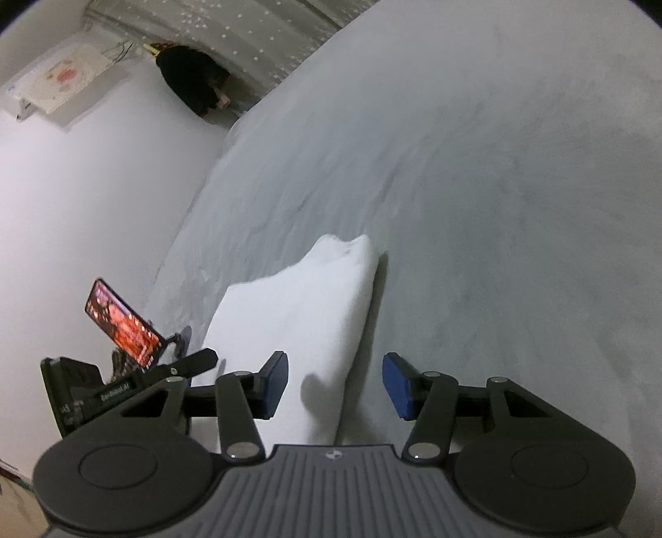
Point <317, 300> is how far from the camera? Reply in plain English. Somewhere near 20.2 centimetres.
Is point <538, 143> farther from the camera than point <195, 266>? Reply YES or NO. NO
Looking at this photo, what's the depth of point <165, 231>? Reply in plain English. Depth: 180.3 centimetres.
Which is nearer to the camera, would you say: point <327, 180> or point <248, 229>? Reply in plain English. The nearer one is point <327, 180>.
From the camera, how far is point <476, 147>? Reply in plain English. Its depth is about 16.5 centimetres.
